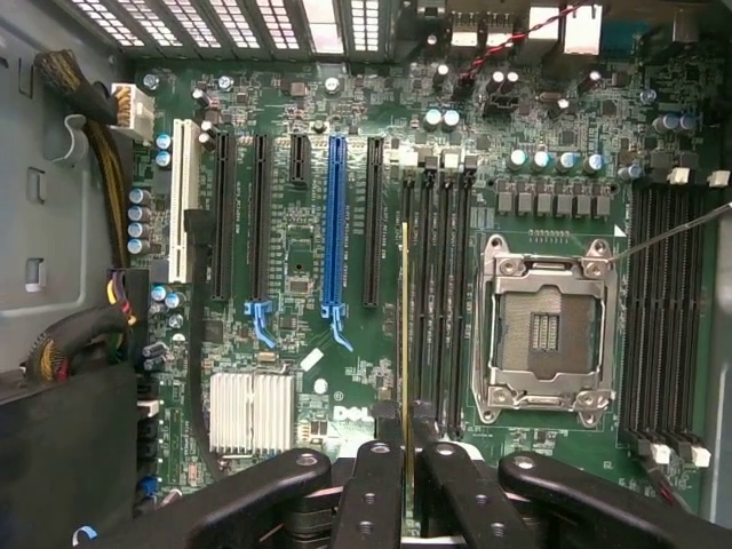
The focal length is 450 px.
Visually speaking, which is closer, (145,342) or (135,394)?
(135,394)

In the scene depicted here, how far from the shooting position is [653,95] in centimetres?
24.2

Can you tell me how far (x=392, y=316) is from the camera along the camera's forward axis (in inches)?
9.83

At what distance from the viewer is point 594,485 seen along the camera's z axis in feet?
0.299

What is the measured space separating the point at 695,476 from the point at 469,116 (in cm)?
23.7

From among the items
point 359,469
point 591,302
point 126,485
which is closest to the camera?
point 359,469

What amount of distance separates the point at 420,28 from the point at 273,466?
22.6 cm

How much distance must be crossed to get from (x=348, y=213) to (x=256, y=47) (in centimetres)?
9.9

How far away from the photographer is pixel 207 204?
251mm

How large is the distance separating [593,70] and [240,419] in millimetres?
270

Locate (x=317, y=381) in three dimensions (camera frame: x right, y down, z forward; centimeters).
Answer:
(-2.6, 5.6, 25.1)

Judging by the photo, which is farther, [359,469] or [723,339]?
[723,339]

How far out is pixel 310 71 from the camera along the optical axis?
0.814 ft

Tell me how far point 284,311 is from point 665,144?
9.00 inches

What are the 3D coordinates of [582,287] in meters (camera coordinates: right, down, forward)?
(0.117, 0.004, 0.241)

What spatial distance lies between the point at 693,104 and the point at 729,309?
11.3cm

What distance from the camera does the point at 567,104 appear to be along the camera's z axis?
0.765ft

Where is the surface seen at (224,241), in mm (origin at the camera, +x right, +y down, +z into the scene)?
(-76, -21, 245)

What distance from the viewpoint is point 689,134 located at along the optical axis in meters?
0.242

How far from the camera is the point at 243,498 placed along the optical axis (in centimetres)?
8.5

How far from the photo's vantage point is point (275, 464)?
0.323 feet

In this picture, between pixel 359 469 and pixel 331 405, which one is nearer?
pixel 359 469

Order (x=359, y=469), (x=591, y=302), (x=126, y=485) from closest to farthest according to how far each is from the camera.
(x=359, y=469) → (x=126, y=485) → (x=591, y=302)
